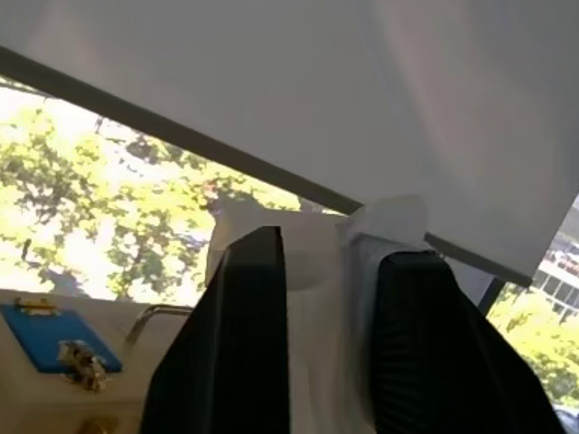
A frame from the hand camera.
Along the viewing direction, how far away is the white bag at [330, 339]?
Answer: It's 9.0 centimeters away.
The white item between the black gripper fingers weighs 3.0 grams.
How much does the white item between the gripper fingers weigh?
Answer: It weighs 3.0 grams.
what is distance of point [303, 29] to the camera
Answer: Its depth is about 83.8 centimeters.
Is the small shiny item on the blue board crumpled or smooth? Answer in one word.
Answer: Crumpled
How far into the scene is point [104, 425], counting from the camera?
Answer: Point [104, 425] sits about 36.2 centimeters away.
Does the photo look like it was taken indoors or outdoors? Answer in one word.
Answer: Indoors
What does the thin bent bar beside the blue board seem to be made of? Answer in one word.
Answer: Metal
